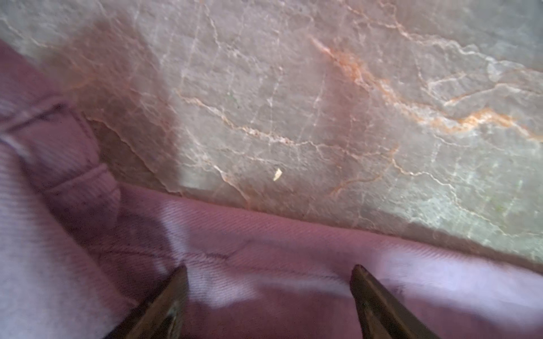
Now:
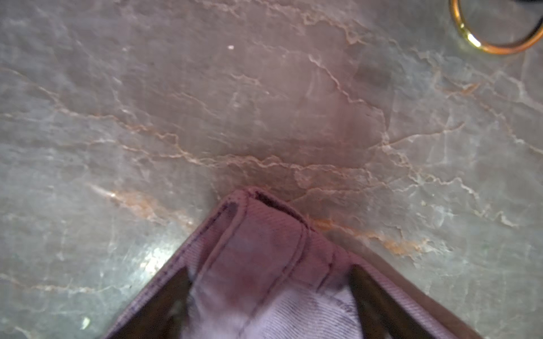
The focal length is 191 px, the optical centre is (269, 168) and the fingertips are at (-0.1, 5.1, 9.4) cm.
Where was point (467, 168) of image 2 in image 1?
out of view
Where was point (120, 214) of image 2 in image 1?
[332, 72]
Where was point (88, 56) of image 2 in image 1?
out of view
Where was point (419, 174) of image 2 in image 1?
out of view
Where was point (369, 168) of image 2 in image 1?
out of view
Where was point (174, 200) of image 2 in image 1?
[381, 69]
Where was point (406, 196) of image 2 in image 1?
out of view
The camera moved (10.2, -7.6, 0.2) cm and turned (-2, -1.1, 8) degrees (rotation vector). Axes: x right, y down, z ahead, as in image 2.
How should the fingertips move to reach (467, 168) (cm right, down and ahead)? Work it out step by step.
Match in image 1: out of view, so can't triangulate
Estimated depth ≈ 10.6 cm
Right of the camera = (x − centre x) × depth / focal length = (467 − 269) × 10.6 / 191 = 11.0 cm
Down from the camera = (y − centre y) × depth / focal length = (168 − 168) × 10.6 / 191 = 0.0 cm
From the fingertips = (right, down, depth) − fingertips = (11.0, 0.0, 10.6) − (-0.1, 5.1, 9.4) = (11.1, -5.1, 1.2) cm
Between the fingers? no
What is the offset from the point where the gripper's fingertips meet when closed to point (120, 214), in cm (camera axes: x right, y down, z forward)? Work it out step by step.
Match in image 1: (332, 72)
Lens distortion: small
Corrected for the turn = (332, 72) rotated by (2, 1.1, -8) degrees = (322, 55)
Parallax in x = 322 − 120 = 202 px
Pixels from centre = 322 − 269 = 53 px
Depth = (focal length × move right − pixels from centre × move ahead) / parallax = (191 × 10.2 − 53 × 0.2) / 202 = (1948.2 − 10.6) / 202 = 1937.6 / 202 = 9.6 cm
Right of the camera = (x − centre x) × depth / focal length = (120 − 269) × 9.6 / 191 = -7.5 cm
Down from the camera = (y − centre y) × depth / focal length = (214 − 168) × 9.6 / 191 = 2.3 cm
From the fingertips = (right, down, depth) − fingertips = (-7.5, 2.3, 9.6) − (-0.1, 5.1, 9.4) = (-7.4, -2.8, 0.2) cm
Between the fingers? no
